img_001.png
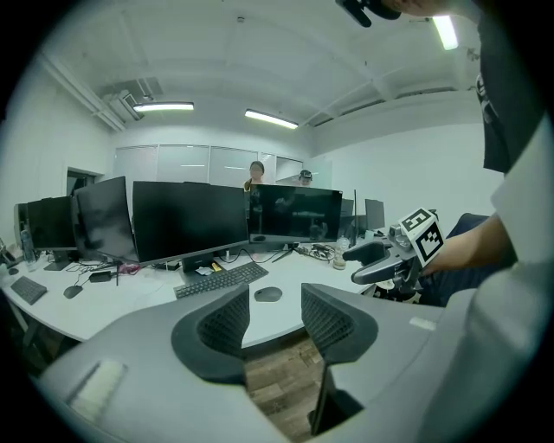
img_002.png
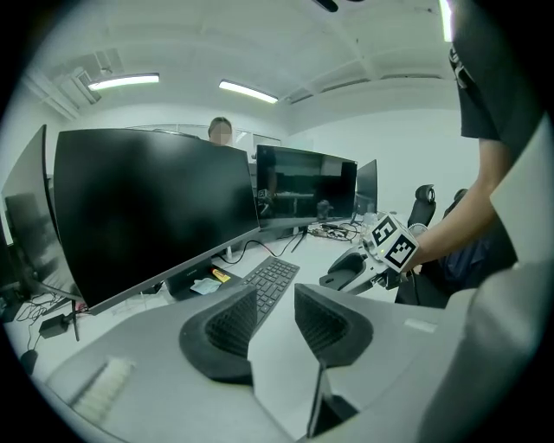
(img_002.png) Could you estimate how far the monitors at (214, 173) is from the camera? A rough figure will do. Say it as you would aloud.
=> thirty-five centimetres
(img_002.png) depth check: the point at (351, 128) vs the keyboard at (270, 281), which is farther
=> the point at (351, 128)
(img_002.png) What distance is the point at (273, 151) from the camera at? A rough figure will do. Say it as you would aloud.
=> fifty centimetres
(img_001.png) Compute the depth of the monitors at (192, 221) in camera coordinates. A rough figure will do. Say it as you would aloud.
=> fifty-two centimetres
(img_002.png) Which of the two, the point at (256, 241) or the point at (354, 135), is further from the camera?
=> the point at (354, 135)
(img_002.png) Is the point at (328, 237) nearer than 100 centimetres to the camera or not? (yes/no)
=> yes
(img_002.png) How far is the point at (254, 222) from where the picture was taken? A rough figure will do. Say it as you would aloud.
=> fifty centimetres
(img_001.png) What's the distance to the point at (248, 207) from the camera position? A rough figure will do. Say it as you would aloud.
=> seventy-seven centimetres
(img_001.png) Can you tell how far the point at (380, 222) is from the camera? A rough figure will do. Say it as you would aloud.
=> one hundred thirty centimetres
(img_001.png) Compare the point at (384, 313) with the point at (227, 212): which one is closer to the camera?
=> the point at (384, 313)
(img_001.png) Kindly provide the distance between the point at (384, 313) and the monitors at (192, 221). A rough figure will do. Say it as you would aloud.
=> sixty-four centimetres
